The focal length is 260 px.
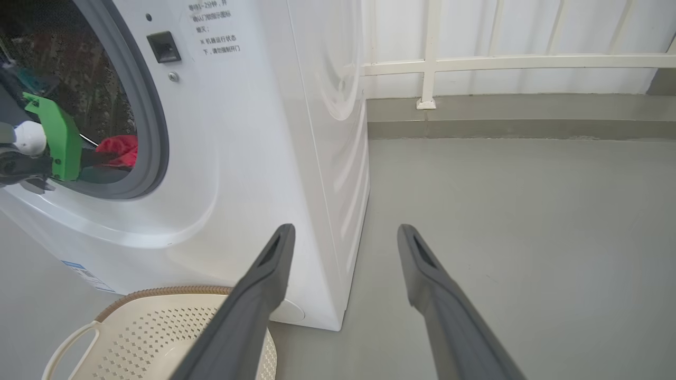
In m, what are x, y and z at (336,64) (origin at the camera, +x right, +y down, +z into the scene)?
(0.003, -0.152, 0.309)

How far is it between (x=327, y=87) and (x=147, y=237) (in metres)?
0.337

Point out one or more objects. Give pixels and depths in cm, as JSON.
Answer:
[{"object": "white railing", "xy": [432, 63], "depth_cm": 84.2}]

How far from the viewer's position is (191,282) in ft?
1.360

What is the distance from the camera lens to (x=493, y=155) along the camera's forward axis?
2.624ft

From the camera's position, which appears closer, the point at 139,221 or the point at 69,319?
the point at 139,221

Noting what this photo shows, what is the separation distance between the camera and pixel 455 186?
71.1 cm

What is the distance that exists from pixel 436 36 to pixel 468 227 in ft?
2.005

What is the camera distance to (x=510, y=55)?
855 millimetres

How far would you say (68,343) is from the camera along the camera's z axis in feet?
1.112

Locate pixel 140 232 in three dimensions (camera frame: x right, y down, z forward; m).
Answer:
(-0.287, 0.064, 0.376)

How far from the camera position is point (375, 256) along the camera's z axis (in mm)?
557

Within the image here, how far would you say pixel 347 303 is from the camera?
0.484 metres

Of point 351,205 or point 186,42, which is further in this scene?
point 351,205

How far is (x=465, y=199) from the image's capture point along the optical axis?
66.7 cm

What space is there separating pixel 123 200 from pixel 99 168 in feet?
0.226

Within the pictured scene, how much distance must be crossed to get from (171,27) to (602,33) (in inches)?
48.38

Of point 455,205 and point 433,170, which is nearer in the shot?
point 455,205
